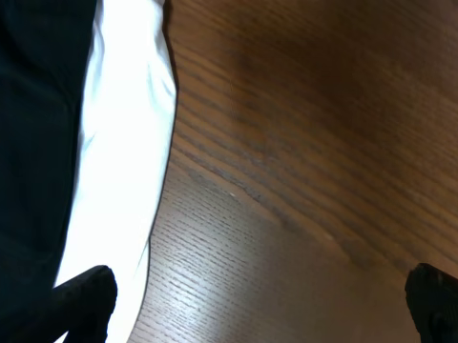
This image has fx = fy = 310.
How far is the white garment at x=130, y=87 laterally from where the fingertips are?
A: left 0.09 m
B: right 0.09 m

A: left 0.09 m

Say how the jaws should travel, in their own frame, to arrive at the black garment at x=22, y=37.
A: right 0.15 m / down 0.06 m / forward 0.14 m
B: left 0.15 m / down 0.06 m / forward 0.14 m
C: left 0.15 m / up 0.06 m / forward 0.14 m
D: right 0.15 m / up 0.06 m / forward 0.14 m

C: left 0.15 m / up 0.06 m / forward 0.14 m

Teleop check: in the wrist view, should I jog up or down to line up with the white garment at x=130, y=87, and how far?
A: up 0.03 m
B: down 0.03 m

A: up 0.03 m

